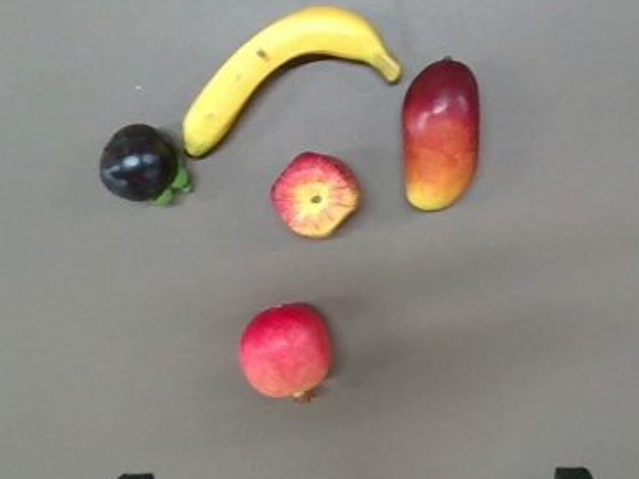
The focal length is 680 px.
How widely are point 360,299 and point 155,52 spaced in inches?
10.82

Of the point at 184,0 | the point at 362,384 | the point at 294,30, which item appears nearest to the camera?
the point at 294,30

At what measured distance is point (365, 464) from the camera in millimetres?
643

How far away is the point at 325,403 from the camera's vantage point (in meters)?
0.63

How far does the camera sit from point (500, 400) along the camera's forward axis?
0.62 metres

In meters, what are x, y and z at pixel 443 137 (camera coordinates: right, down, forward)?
(0.097, -0.080, 0.519)

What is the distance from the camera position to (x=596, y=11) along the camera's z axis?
537 mm

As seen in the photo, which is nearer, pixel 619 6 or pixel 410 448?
pixel 619 6

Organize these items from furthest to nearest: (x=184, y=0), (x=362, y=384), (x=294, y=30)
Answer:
(x=362, y=384), (x=184, y=0), (x=294, y=30)

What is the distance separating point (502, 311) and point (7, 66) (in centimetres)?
47.6

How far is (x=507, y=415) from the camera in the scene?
0.62 meters

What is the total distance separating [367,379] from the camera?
62.5 cm

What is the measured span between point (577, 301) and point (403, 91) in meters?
0.24

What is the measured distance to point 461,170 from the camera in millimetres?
531

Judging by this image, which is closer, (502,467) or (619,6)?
(619,6)

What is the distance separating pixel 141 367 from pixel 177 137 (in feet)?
0.70

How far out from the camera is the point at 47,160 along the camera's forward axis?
2.006 feet

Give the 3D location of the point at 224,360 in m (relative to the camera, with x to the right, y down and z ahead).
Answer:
(-0.085, 0.111, 0.635)

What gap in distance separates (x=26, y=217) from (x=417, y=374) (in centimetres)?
37.5

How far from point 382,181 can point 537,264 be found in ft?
0.52

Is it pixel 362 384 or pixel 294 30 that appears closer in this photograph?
pixel 294 30

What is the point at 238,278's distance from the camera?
2.025 ft

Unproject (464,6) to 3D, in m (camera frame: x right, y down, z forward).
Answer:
(0.121, -0.195, 0.549)
